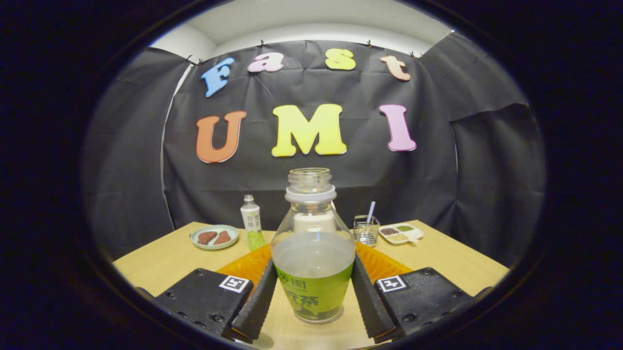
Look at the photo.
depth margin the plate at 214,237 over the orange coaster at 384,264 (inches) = 14.8
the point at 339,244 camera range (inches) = 3.8
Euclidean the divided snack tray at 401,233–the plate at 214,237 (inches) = 27.9
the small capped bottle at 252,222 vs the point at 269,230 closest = small capped bottle at 252,222
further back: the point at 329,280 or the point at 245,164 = point at 245,164
